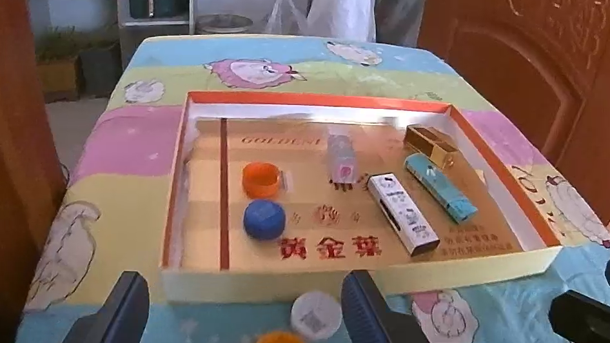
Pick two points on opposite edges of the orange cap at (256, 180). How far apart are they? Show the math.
Physical span: about 3.2 cm
Edge pixels: (242, 180), (281, 180)
Span in pixels = 281 - 242 = 39 px
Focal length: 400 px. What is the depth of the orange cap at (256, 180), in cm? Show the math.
Depth = focal length * physical span / span in pixels = 400 * 3.2 / 39 = 32.8 cm
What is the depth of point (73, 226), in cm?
27.2
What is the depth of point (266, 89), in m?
0.48
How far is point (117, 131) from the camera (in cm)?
38.4
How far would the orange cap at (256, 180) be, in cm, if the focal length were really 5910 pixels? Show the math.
Depth = focal length * physical span / span in pixels = 5910 * 3.2 / 39 = 484.9 cm
